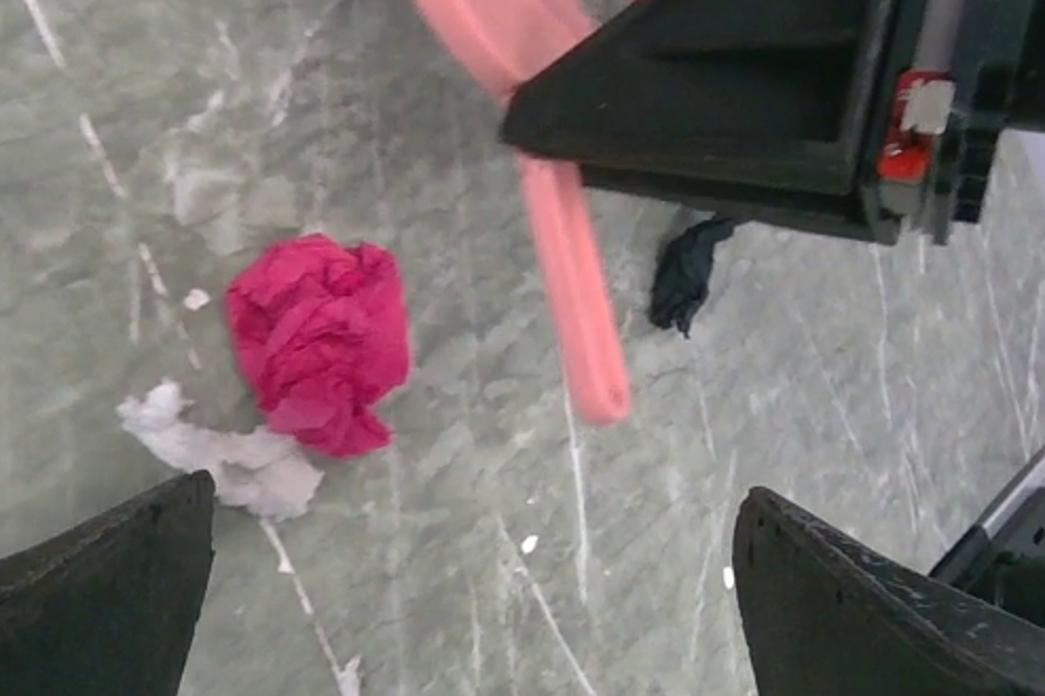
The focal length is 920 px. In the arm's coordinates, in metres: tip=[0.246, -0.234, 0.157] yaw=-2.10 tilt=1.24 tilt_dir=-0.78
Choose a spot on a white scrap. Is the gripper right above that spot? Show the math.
White scrap: at (263, 472)
Going straight down, the gripper lands at: (193, 558)
Error right in the picture ≈ 0.012 m
Error up in the picture ≈ 0.025 m
Picture right, in the arm's axes = (cos(yaw), sin(yaw)) = (cos(-2.10), sin(-2.10)) = (-0.505, -0.863)
Picture up, in the arm's axes = (-sin(yaw), cos(yaw)) = (0.863, -0.505)
Move = error right × picture right + error up × picture up = 0.012 × (-0.505, -0.863) + 0.025 × (0.863, -0.505) = (0.016, -0.023) m
Goal = tip + move = (0.246, -0.234) + (0.016, -0.023) = (0.262, -0.257) m
Length of the move = √(0.016² + (-0.023)²) = 0.028 m
Lined up (within 0.02 m)? 0.028 ≥ 0.02, so no
